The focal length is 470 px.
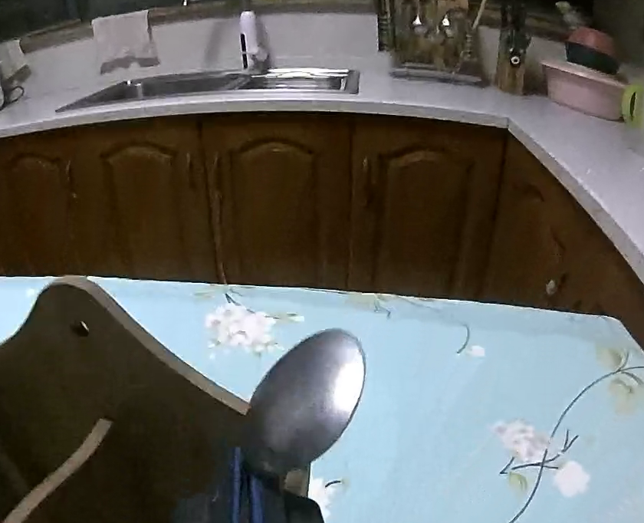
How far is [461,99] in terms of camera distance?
1120 millimetres

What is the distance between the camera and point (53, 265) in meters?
1.311

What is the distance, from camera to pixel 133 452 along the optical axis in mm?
143

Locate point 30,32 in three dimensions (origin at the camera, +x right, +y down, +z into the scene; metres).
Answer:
(-1.145, -1.028, 1.542)

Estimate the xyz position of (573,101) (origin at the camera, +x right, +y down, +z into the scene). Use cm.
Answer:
(75.2, -48.8, 119.6)

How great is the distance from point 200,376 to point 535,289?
81.5 centimetres

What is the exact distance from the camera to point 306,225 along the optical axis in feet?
3.887

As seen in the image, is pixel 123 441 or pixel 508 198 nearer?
pixel 123 441

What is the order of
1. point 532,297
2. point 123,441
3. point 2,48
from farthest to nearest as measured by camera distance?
point 2,48 → point 532,297 → point 123,441

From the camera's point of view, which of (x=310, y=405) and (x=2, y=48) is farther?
(x=2, y=48)

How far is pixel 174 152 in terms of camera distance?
110.7 cm

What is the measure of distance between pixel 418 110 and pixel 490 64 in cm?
56.9

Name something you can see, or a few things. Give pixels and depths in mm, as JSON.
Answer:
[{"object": "spoon", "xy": [307, 404], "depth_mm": 94}]

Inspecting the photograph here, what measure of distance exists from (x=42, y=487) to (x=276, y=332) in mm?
278

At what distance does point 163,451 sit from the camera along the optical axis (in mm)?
140

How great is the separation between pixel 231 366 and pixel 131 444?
20.9cm

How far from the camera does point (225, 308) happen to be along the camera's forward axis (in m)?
0.415

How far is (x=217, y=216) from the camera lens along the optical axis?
1189 millimetres
